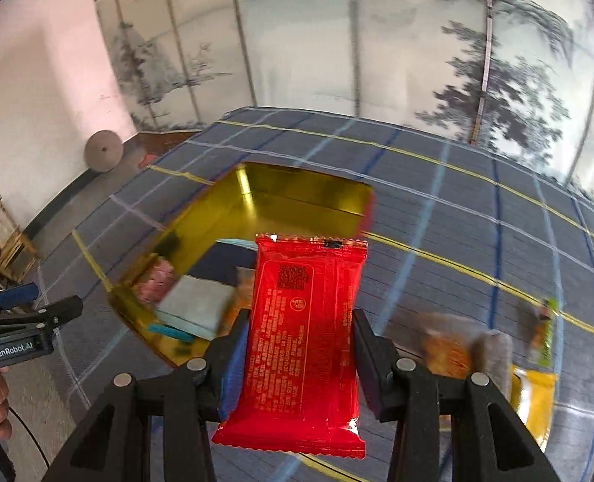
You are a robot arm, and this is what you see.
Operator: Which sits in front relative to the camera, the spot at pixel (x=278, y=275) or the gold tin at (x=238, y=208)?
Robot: spot at pixel (x=278, y=275)
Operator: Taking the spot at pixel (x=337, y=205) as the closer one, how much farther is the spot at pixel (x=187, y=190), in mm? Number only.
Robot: 83
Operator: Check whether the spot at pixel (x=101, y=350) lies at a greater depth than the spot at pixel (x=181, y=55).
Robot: no
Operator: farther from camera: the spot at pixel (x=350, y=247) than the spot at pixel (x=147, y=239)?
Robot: no
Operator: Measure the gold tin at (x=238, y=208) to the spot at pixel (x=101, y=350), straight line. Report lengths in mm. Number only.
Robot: 242
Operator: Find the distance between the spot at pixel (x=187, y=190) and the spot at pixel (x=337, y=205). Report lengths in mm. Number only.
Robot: 238
